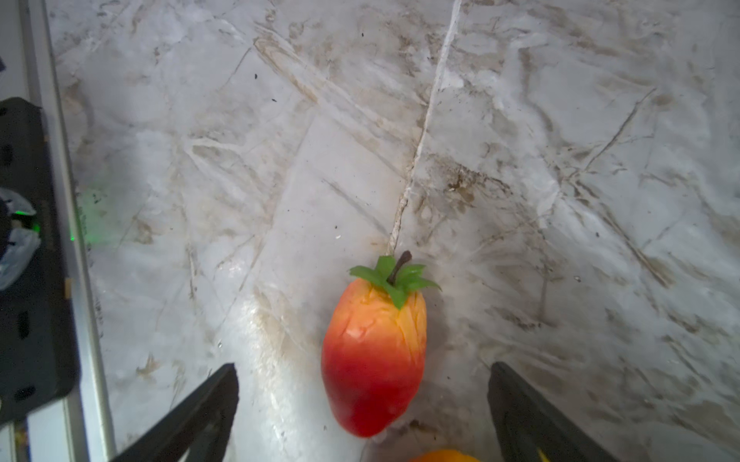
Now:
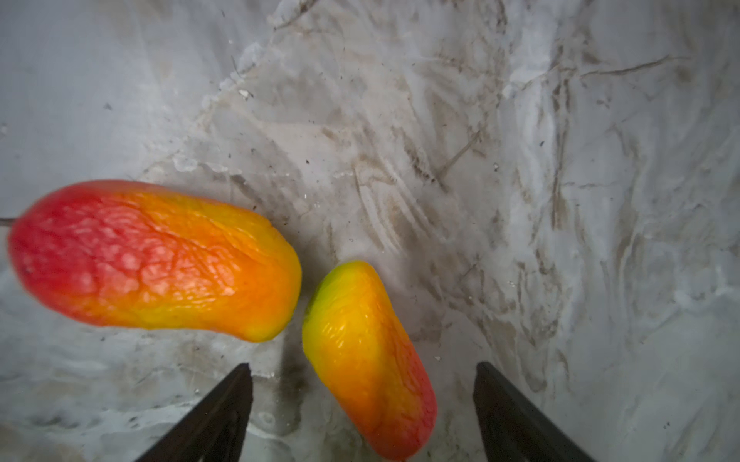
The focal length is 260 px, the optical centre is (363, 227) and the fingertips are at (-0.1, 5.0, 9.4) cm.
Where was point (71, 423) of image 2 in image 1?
out of view
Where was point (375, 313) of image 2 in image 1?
out of view
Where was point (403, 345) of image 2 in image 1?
out of view
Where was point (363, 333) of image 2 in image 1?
out of view
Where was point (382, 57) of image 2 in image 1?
[451, 272]
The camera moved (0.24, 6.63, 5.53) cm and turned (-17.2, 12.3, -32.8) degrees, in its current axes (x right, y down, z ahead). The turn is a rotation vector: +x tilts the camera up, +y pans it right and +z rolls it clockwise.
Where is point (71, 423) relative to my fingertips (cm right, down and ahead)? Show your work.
In image 1: out of view, so can't triangulate
Estimated depth ≈ 10.5 cm
Right of the camera ≈ -11.8 cm
Down from the camera ≈ 7.4 cm
Offset = (right, down, depth) − fingertips = (-11.8, 7.4, 10.5) − (-0.1, 5.0, 9.4) = (-11.7, 2.4, 1.1) cm
Is that point where the fingertips would close? no
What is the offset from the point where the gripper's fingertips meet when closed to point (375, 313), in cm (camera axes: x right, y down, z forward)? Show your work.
In image 1: out of view, so can't triangulate
Estimated depth ≈ 9.9 cm
Right of the camera ≈ 0.4 cm
Down from the camera ≈ 3.0 cm
Offset = (right, down, depth) − fingertips = (0.4, 3.0, 9.9) − (-0.1, 5.0, 9.4) = (0.5, -2.0, 0.5) cm
Is that point where the fingertips would close? maybe
